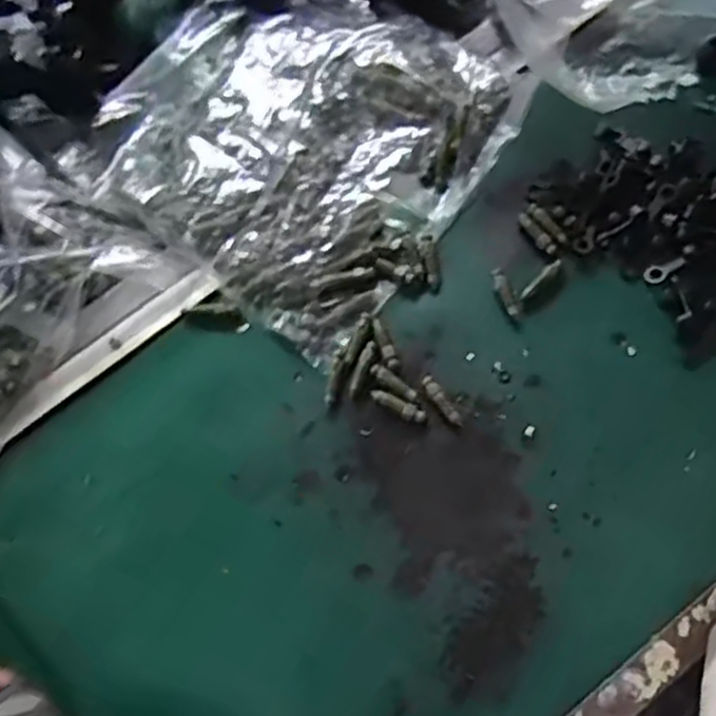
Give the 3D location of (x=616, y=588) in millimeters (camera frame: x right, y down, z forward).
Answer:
(122, 108, 332)

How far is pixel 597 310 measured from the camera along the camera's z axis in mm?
375

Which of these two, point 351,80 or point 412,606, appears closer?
point 412,606

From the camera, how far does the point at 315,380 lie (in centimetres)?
38.3

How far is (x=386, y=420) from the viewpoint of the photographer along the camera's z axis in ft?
1.209

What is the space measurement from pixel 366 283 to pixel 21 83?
20.9 cm

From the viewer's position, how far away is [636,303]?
37.3cm

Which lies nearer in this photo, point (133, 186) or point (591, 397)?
point (591, 397)

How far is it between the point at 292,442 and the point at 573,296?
0.161m

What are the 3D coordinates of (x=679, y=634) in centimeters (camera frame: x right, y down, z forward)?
(14.8, 12.7, 32.0)

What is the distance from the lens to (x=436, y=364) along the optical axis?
377 millimetres

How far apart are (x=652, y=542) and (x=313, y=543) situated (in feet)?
0.531

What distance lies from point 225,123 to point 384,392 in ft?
0.553

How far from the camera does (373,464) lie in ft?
1.196

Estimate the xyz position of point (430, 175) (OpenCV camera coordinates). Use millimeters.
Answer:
(40, -97, 404)

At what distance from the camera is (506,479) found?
1.159 ft

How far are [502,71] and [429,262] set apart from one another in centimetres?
12.0

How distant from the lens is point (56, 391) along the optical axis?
39.0 cm

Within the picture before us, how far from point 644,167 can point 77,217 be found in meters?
0.297

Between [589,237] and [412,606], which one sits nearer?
[412,606]

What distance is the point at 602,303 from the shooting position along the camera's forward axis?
37.6 cm
